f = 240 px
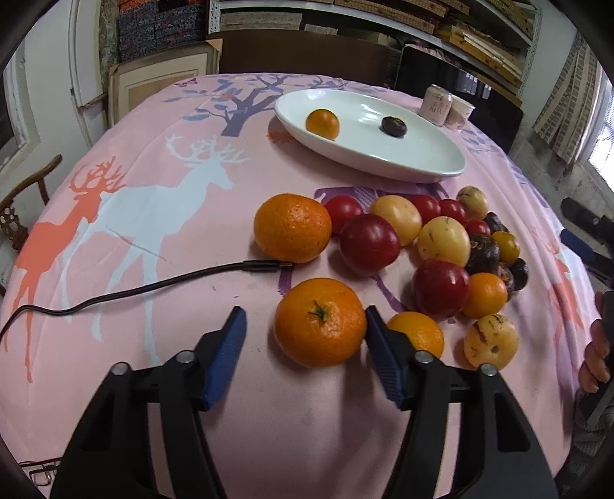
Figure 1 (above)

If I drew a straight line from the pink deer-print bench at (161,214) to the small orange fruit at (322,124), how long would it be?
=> around 18.2 cm
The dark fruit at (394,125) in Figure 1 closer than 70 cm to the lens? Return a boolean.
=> true
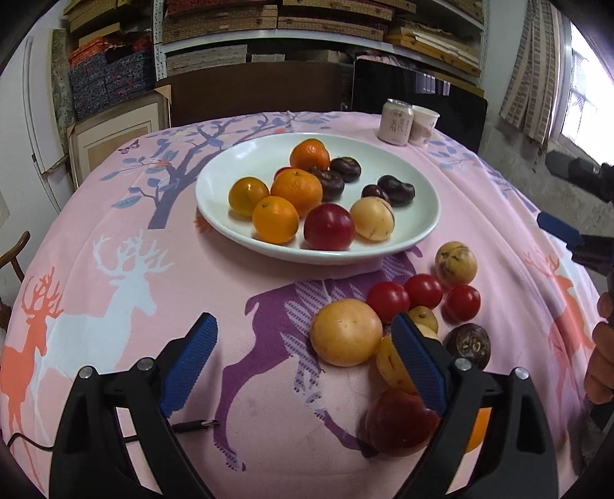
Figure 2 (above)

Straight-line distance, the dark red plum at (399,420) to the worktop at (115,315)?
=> around 20.4 cm
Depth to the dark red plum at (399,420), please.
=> around 8.4 cm
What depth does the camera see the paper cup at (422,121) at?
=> around 38.8 cm
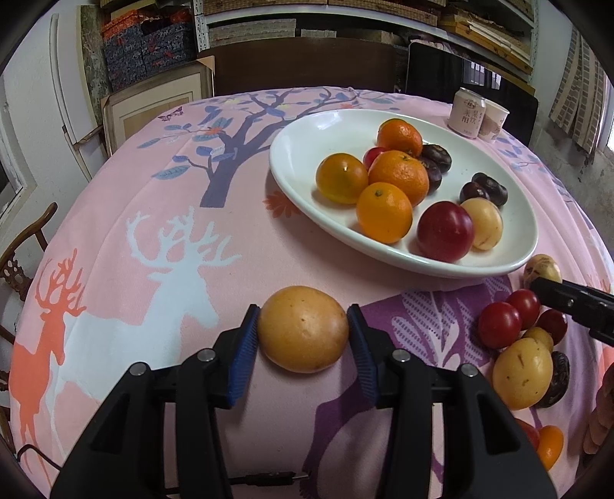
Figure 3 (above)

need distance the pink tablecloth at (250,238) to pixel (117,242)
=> around 11.9 cm
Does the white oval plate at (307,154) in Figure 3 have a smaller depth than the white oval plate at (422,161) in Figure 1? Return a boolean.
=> true
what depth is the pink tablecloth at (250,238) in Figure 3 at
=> around 16.2 cm
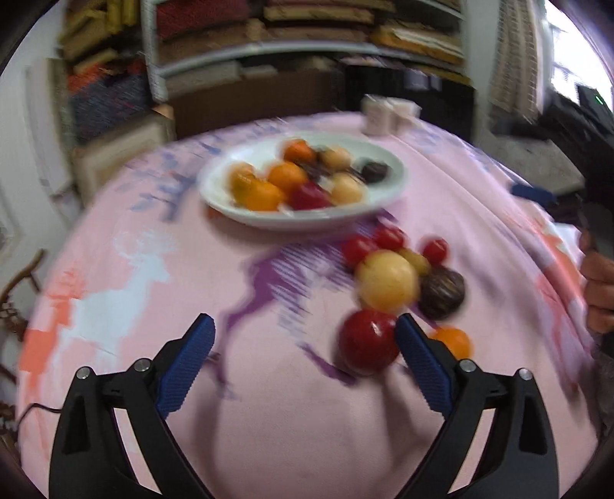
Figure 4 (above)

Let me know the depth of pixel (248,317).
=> around 16.6 cm
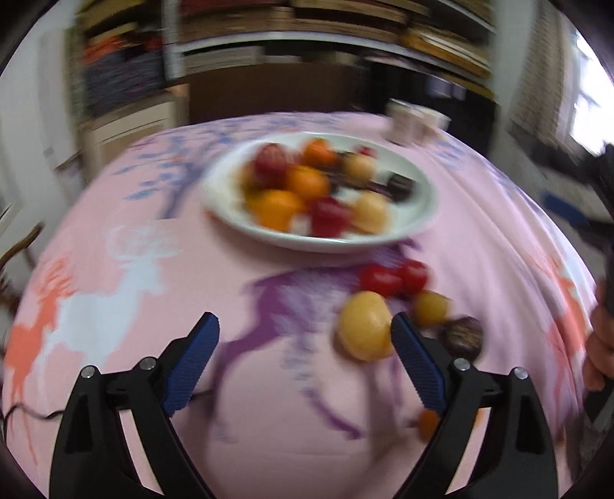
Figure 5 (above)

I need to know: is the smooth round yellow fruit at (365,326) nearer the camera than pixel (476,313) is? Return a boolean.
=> true
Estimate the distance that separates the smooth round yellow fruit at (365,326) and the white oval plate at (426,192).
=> around 18.7 cm
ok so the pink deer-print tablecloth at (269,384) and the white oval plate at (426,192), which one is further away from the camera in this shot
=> the white oval plate
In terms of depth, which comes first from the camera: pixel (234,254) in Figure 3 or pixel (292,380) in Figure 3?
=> pixel (292,380) in Figure 3
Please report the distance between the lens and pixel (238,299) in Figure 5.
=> around 16.9 cm
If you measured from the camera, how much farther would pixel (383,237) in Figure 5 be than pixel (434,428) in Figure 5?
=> around 6.7 cm
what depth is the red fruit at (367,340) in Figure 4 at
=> around 11.4 cm
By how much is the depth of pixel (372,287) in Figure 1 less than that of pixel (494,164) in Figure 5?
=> 97.5 cm
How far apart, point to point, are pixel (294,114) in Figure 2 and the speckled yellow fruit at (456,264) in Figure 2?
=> around 51.1 cm
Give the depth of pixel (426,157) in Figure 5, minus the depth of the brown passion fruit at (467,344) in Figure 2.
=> 26.6 cm
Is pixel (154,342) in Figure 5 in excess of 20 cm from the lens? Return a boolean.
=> false
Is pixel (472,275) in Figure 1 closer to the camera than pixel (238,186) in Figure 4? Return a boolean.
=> true
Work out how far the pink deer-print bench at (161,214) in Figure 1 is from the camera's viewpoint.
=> around 16.0 cm
